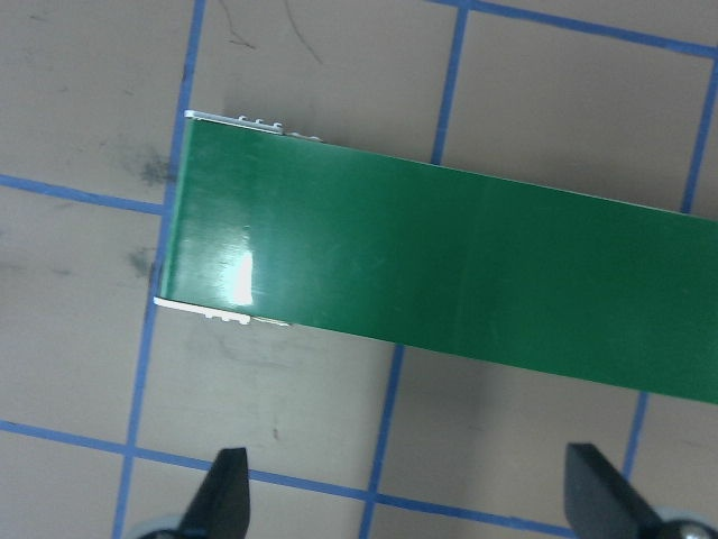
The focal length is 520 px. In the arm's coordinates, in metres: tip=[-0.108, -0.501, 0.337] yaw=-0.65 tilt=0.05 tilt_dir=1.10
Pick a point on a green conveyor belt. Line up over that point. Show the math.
Green conveyor belt: pixel (297, 230)
Going straight down, the gripper lands at: (380, 323)
Error right in the picture ≈ -0.067 m
Error up in the picture ≈ 0.078 m
Picture right, in the arm's axes = (cos(yaw), sin(yaw)) = (cos(-0.65), sin(-0.65)) = (0.796, -0.605)
Picture up, in the arm's axes = (-sin(yaw), cos(yaw)) = (0.605, 0.796)
Move = error right × picture right + error up × picture up = -0.067 × (0.796, -0.605) + 0.078 × (0.605, 0.796) = (-0.006, 0.103) m
Goal = tip + move = (-0.108, -0.501) + (-0.006, 0.103) = (-0.114, -0.398) m
Length of the move = √((-0.006)² + 0.103²) = 0.103 m
Lined up to begin with (within 0.02 m)? 0.103 ≥ 0.02, so no
